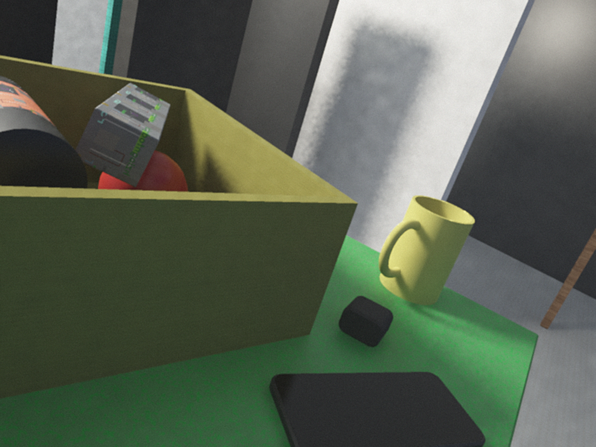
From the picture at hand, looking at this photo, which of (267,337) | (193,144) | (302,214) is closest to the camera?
(302,214)

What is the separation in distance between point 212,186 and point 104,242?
0.252 m

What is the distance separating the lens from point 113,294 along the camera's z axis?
26.7cm

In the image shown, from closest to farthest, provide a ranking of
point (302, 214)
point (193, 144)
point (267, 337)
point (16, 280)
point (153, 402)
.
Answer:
point (16, 280) → point (153, 402) → point (302, 214) → point (267, 337) → point (193, 144)

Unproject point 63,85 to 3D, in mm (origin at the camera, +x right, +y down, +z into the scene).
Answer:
(-228, -135, 468)

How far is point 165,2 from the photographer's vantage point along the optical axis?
1.688 metres

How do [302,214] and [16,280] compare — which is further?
[302,214]

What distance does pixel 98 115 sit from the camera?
31.0 cm

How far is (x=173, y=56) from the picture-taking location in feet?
5.977

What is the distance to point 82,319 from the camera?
26.4 centimetres

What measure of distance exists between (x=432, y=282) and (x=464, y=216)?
80 mm

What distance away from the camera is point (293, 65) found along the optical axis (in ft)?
5.563

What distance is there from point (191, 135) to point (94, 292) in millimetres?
303

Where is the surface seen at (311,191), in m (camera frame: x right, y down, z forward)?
(0.011, -0.025, 0.374)

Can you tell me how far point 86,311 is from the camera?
26.3cm

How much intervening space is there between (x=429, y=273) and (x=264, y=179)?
0.642 ft

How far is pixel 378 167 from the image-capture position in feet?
6.855

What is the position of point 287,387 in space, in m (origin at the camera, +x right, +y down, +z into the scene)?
(-0.007, 0.109, 0.318)

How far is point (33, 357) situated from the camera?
0.844 ft

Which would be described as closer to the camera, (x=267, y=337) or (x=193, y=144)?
(x=267, y=337)

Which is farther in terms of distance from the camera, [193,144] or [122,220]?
[193,144]

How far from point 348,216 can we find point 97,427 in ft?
0.677

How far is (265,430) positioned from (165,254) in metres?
0.122
